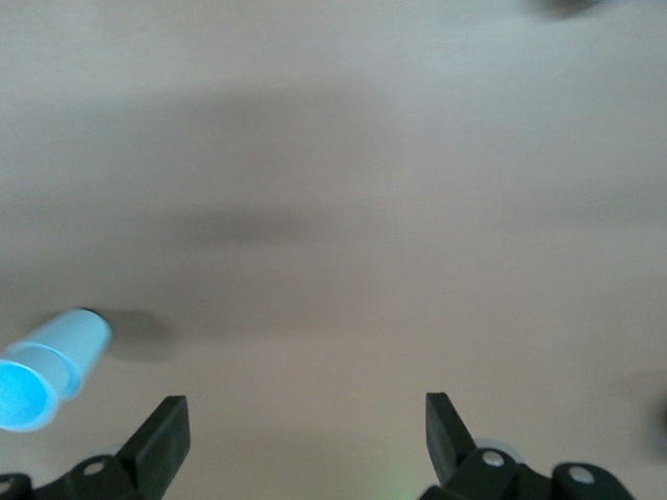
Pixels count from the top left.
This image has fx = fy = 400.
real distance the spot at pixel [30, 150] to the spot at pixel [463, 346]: 0.523 m
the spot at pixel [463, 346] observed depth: 0.490 m
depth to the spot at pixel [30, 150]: 0.410 m
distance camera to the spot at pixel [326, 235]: 0.438 m
